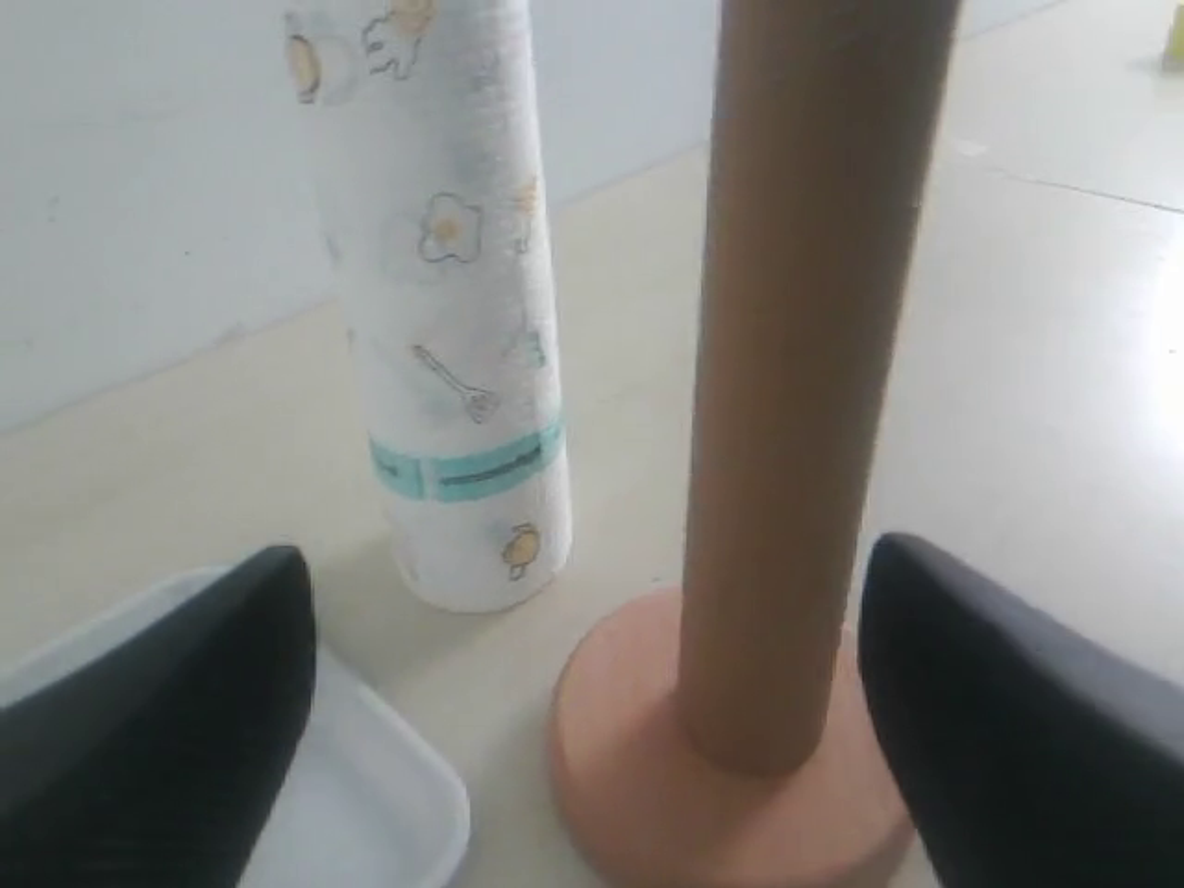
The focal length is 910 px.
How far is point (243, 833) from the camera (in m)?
0.09
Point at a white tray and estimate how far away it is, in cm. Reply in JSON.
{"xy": [370, 814], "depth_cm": 31.1}
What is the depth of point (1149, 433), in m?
0.47
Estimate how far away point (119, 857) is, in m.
0.07
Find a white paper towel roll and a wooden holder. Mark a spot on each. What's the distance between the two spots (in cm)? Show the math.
White paper towel roll: pixel (465, 317), depth ~ 31.9 cm
Wooden holder: pixel (703, 794), depth ~ 29.1 cm
Gap in the image plane ~ 17.4 cm
Depth gap = 31.9 - 29.1 = 2.8 cm
Straight-line distance = sqrt(gap in the image plane**2 + depth gap**2) = sqrt(17.4**2 + 2.8**2) = 17.6 cm
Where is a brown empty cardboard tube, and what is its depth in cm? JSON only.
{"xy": [805, 369], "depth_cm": 21.7}
